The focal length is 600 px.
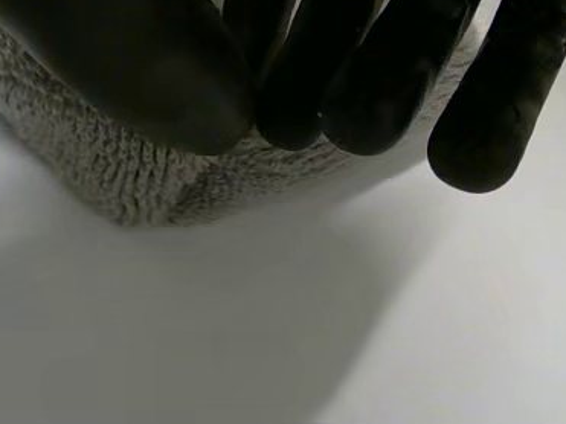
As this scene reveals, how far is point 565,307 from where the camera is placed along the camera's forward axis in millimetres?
221

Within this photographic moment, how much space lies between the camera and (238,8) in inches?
5.71

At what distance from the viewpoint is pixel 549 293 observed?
0.22 metres

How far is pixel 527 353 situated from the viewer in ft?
0.66
